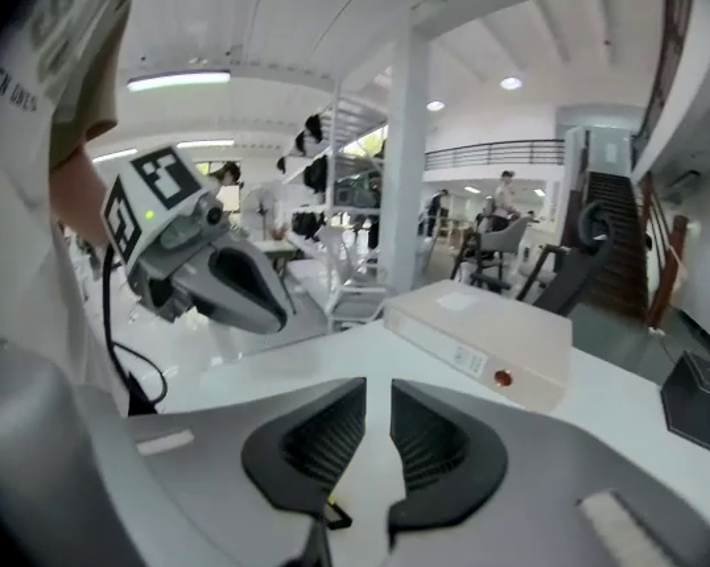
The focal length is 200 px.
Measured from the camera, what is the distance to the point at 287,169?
2.673 metres

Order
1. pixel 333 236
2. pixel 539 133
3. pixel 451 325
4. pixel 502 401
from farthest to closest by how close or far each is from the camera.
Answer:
pixel 539 133 → pixel 333 236 → pixel 451 325 → pixel 502 401

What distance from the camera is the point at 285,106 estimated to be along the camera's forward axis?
2827 millimetres

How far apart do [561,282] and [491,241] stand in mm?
672

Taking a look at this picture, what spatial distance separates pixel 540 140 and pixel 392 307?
6.126m

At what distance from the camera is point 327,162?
133.2cm

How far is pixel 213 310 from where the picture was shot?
147 millimetres

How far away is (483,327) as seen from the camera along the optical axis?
28.2 centimetres

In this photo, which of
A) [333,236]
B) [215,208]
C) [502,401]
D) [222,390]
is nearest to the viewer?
[215,208]

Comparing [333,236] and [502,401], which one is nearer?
[502,401]

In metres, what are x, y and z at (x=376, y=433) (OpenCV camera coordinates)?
(0.020, 0.169, 0.192)

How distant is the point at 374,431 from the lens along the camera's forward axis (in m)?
0.194

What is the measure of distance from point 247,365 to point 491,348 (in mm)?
370

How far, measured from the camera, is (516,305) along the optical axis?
1.134 feet

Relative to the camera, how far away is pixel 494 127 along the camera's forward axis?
12.045ft

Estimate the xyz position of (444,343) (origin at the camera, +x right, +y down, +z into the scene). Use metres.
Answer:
(0.138, 0.095, 0.283)

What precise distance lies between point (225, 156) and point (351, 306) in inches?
219.44

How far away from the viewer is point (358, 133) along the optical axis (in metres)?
1.804

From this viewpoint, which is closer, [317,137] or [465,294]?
[465,294]

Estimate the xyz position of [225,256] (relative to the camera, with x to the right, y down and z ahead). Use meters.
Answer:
(-0.129, -0.026, 0.182)

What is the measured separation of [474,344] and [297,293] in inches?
96.59

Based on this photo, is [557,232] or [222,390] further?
[557,232]
